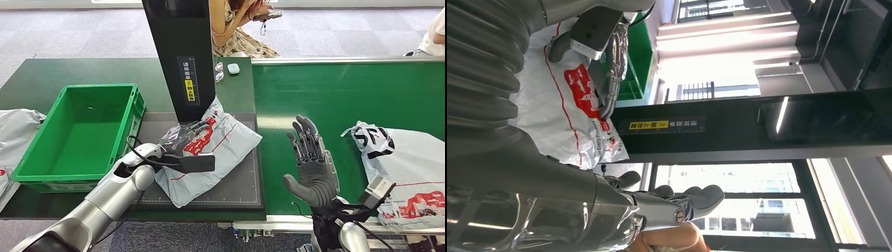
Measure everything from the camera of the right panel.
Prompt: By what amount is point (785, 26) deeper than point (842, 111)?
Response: 382.0 centimeters

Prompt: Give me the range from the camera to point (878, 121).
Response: 42.1 centimeters

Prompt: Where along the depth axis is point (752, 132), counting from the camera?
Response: 45.6 centimeters

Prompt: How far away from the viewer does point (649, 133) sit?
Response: 51.2 centimeters

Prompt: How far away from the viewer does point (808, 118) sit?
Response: 45.5 centimeters

